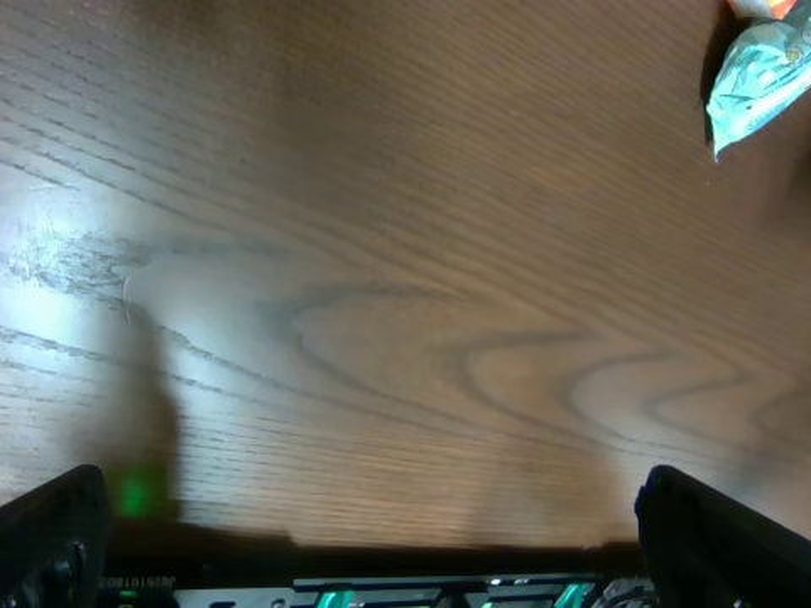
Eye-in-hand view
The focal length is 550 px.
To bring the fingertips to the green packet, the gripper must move twenty-one centimetres to the right, seven centimetres up and twenty-three centimetres forward.
